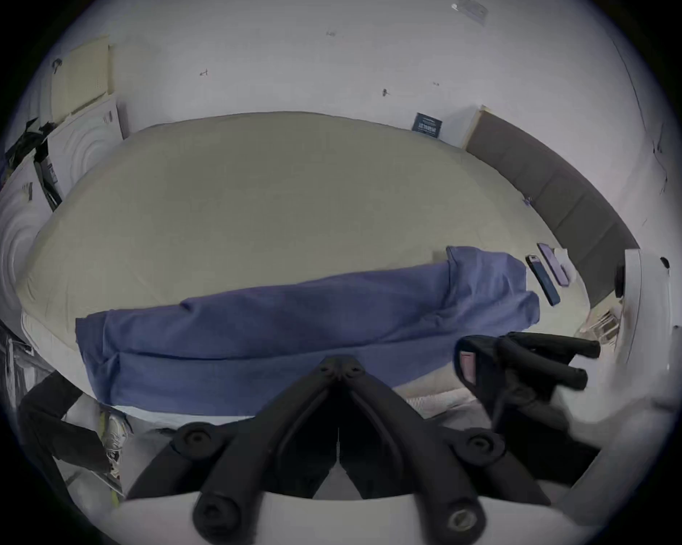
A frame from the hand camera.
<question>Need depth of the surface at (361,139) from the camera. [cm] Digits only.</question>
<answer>61.3</answer>
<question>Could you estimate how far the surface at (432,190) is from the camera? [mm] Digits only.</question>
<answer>458</answer>
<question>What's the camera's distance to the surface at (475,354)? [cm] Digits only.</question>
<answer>10.8</answer>
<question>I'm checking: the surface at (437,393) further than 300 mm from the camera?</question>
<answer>No</answer>
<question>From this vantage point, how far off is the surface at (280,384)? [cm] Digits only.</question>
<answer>15.5</answer>
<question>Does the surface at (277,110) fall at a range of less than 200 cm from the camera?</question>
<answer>Yes</answer>
